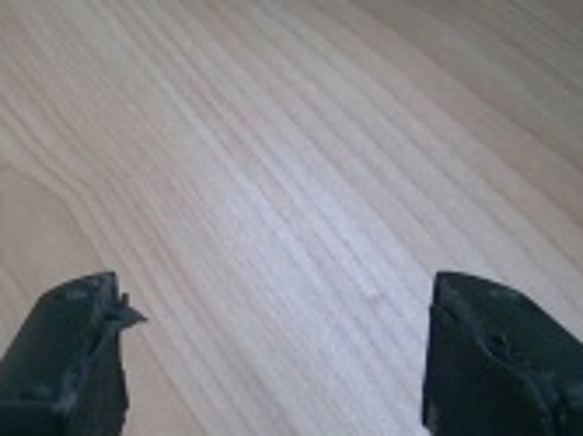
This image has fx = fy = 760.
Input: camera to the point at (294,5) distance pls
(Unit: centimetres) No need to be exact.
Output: Roughly 24 centimetres.
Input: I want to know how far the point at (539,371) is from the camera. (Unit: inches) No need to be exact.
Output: Approximately 3 inches.
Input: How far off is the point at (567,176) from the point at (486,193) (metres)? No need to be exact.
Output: Straight line: 0.02 metres.
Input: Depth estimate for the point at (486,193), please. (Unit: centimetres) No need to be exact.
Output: The camera is 20 centimetres from the point at (486,193).
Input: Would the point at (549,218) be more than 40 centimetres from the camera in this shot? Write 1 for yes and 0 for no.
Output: 0
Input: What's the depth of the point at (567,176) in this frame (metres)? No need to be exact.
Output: 0.20 metres, roughly.
